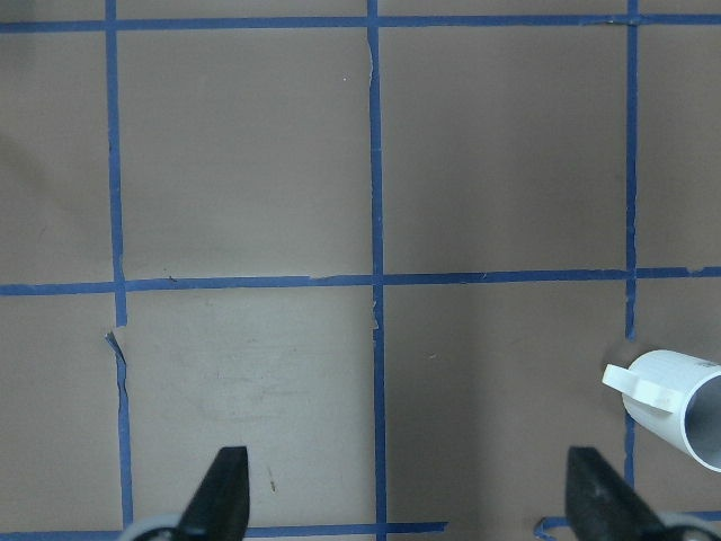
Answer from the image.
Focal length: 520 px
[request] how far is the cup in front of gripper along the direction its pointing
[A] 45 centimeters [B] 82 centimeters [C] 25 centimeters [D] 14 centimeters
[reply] C
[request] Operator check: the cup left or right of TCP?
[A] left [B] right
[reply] B
